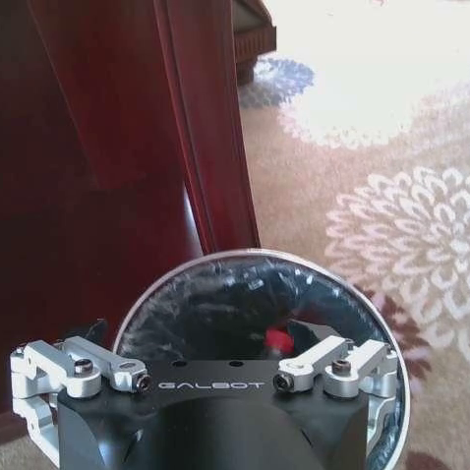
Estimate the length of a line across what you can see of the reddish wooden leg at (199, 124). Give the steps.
Physical span ≈ 6.8 cm
Edge pixels: (177, 127), (240, 120)
Span in the image = √((240 - 177)² + (127 - 120)²) = 63 px
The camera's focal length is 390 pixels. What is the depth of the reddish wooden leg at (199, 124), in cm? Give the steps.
Distance = focal length × physical span / span in the image = 390 × 6.8 / 63 = 42.1 cm
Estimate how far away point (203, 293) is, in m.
0.387
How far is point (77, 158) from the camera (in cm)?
76.3
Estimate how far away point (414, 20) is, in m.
1.434
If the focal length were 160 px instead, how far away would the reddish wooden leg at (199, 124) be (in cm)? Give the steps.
Distance = focal length × physical span / span in the image = 160 × 6.8 / 63 = 17.3 cm
